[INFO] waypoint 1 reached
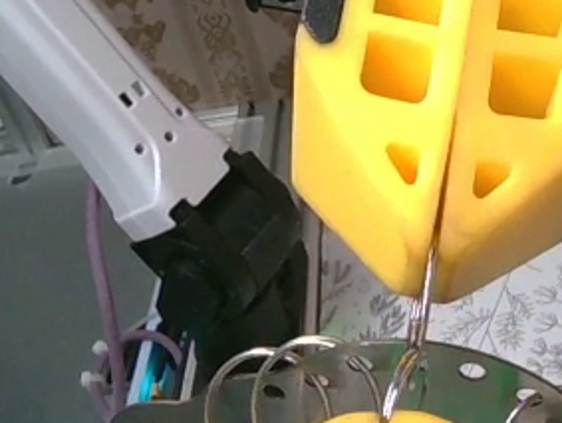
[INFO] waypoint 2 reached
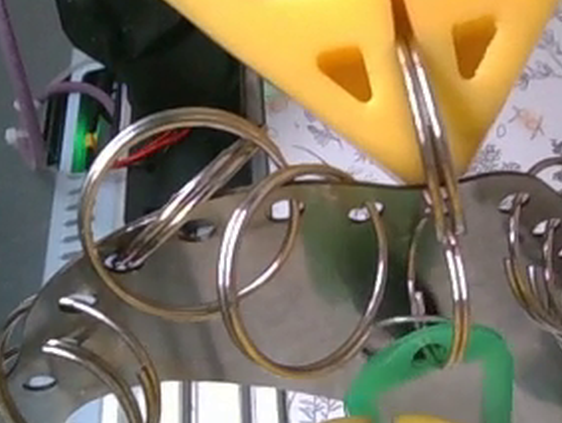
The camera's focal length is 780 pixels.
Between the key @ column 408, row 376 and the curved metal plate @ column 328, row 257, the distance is two centimetres.
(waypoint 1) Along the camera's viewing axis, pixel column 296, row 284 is fifty-three centimetres out.
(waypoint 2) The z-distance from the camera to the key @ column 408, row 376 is ten centimetres.
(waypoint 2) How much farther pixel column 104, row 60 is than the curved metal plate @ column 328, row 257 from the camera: thirty-one centimetres.
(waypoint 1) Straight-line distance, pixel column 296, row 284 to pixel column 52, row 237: twenty-seven centimetres.
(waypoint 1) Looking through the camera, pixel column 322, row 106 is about eleven centimetres away.
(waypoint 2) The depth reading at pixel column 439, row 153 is eight centimetres.
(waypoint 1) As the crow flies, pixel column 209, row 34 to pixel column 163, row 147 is thirty-four centimetres.
